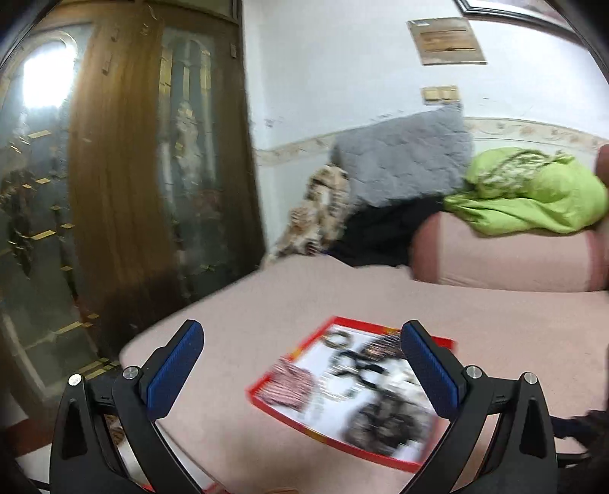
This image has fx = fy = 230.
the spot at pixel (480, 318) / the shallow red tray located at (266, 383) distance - 485 millimetres.
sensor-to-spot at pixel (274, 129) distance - 1212 millimetres.
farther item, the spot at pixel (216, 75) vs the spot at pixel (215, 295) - The spot at pixel (216, 75).
